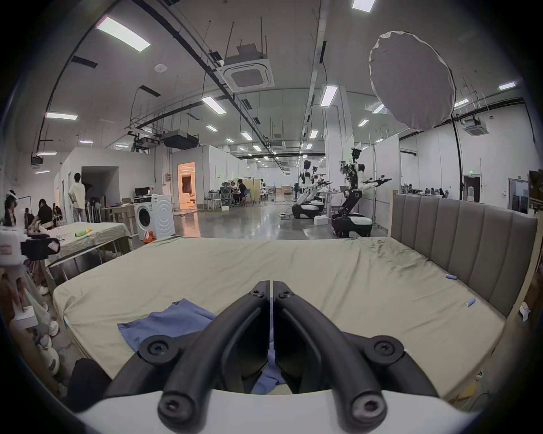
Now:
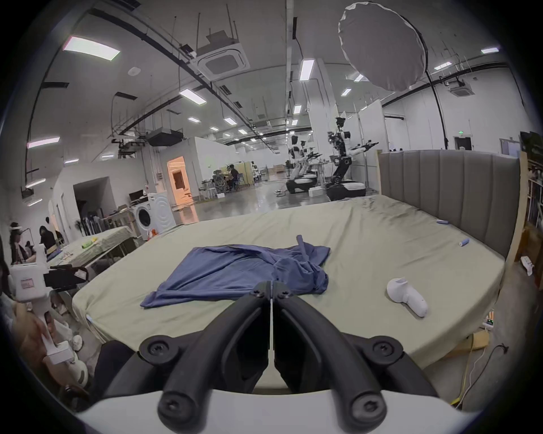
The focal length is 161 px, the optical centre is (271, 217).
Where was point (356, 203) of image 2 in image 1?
[364, 244]
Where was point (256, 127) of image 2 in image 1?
[270, 146]
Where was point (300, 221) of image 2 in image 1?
[304, 260]
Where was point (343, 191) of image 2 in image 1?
[349, 224]
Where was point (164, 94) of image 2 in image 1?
[187, 97]
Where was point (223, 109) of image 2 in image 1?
[241, 123]
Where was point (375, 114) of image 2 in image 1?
[391, 149]
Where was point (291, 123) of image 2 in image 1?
[305, 146]
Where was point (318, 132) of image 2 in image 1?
[330, 159]
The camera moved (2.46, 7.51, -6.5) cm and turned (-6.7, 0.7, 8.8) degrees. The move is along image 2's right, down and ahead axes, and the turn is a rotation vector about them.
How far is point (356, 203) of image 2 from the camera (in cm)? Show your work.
Match in image 1: (364, 244)
Lens distortion: too large to triangulate
Depth by eye ~ 106.7 cm
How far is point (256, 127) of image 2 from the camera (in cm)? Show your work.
Match in image 1: (270, 146)
Lens distortion: too large to triangulate
Depth by eye ~ 780.0 cm
